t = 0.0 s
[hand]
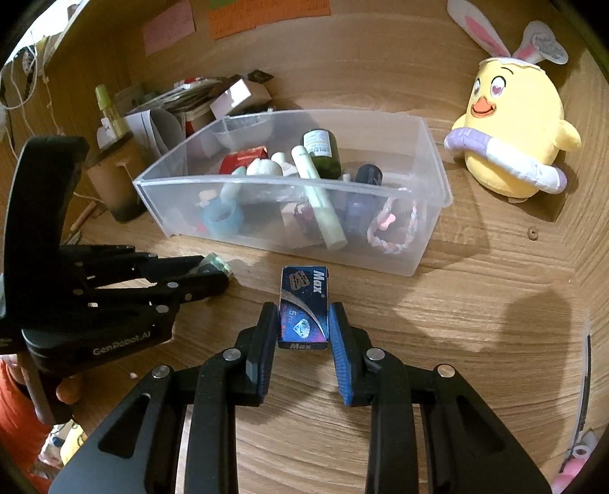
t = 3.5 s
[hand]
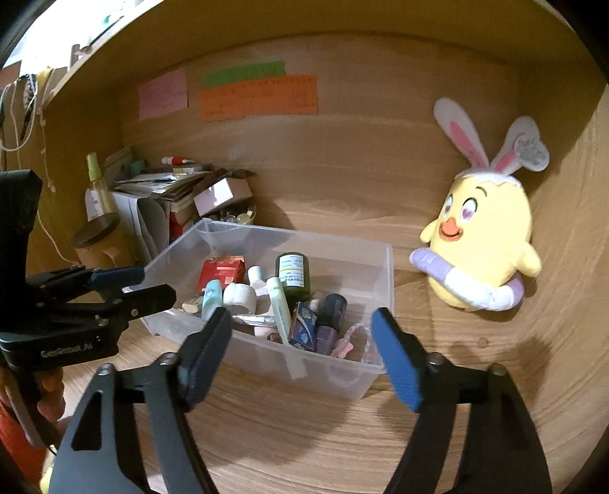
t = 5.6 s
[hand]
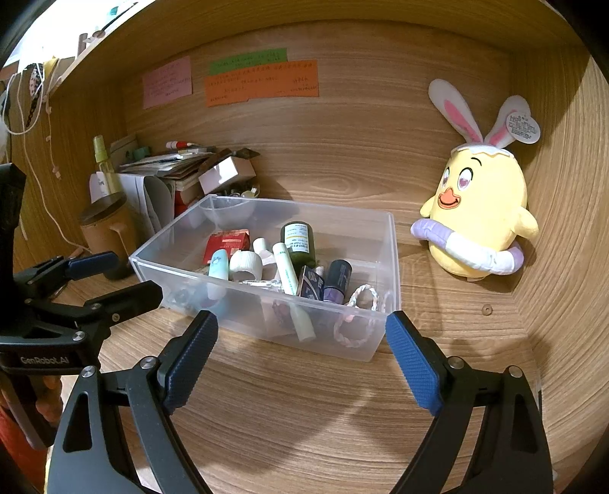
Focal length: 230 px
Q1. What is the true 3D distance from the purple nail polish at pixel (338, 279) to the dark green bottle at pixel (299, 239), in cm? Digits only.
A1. 6.5

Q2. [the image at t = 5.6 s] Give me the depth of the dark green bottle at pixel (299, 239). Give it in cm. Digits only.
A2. 26.8

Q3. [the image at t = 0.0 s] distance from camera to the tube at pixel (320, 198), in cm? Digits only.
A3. 13.2

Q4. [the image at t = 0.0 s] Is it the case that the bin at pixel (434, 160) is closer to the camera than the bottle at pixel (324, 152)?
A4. Yes.

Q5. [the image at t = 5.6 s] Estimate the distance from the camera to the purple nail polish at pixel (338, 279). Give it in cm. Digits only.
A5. 24.4

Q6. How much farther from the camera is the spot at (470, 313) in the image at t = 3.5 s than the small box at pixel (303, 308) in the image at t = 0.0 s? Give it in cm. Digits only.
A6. 12.4

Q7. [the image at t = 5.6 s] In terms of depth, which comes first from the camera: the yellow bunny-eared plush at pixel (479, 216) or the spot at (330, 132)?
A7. yellow bunny-eared plush at pixel (479, 216)

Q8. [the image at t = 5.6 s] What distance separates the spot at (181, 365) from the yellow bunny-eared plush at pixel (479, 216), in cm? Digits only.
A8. 28.3

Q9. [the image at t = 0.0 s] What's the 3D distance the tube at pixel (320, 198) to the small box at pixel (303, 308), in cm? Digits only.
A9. 6.3

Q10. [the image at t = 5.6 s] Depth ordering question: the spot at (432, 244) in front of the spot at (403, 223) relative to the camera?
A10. Yes.

